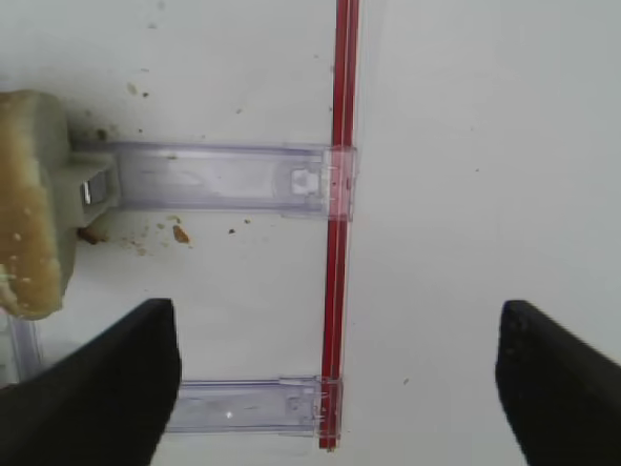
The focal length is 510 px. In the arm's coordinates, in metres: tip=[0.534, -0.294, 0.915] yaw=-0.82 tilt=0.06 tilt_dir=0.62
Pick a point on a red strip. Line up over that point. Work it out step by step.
Red strip: pixel (332, 394)
Spot straight below the gripper: (334, 172)
Offset right in the picture ≈ 0.000 m
Offset up in the picture ≈ -0.135 m
Picture right, in the arm's axes = (cos(yaw), sin(yaw)) = (cos(-0.82), sin(-0.82)) = (0.682, -0.731)
Picture up, in the arm's axes = (-sin(yaw), cos(yaw)) = (0.731, 0.682)
Move = offset right × picture right + offset up × picture up = 0.000 × (0.682, -0.731) + (-0.135) × (0.731, 0.682) = (-0.099, -0.092) m
Goal = tip + move = (0.534, -0.294) + (-0.099, -0.092) = (0.435, -0.386) m
Distance to move = √((-0.099)² + (-0.092)²) = 0.135 m
Already lined up (within 0.02 m)? 0.135 ≥ 0.02, so no
